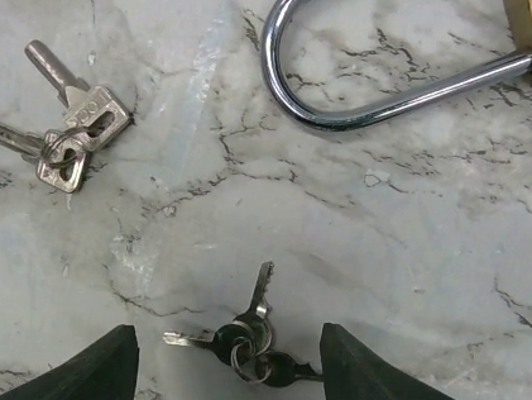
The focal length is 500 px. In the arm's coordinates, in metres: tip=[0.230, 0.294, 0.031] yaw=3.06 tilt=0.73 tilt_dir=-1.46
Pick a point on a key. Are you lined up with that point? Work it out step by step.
Key: at (279, 370)
Where the gripper would land if lowered straight down: (239, 321)
Gap right in the image ≈ 0.013 m
Gap up in the image ≈ -0.017 m
Image right, in the arm's axes = (cos(yaw), sin(yaw)) = (cos(3.06), sin(3.06)) = (-0.997, 0.082)
Image up, in the arm's axes = (-sin(yaw), cos(yaw)) = (-0.082, -0.997)
Move = gap right × image right + gap up × image up = 0.013 × (-0.997, 0.082) + (-0.017) × (-0.082, -0.997) = (-0.012, 0.018) m
Goal = tip + move = (0.230, 0.294) + (-0.012, 0.018) = (0.218, 0.312) m
Length of the move = √((-0.012)² + 0.018²) = 0.022 m
Lined up (within 0.02 m)? 0.022 ≥ 0.02, so no
